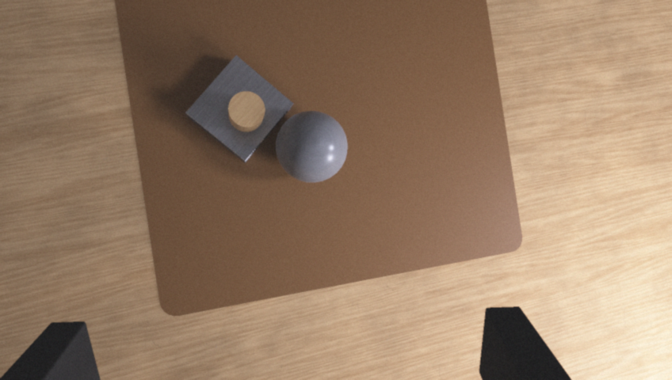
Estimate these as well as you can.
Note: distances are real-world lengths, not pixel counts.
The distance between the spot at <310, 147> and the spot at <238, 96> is 7.7 centimetres.
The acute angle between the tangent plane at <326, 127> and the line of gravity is 61 degrees.
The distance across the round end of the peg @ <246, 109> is 3.2 centimetres.
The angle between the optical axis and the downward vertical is 12 degrees.
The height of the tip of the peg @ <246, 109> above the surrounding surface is 2.8 centimetres.
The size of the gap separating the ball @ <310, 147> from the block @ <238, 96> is 0.7 centimetres.
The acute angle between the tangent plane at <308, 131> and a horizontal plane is 23 degrees.
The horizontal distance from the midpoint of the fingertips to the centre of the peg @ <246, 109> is 11.6 centimetres.
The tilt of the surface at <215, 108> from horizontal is 0 degrees.
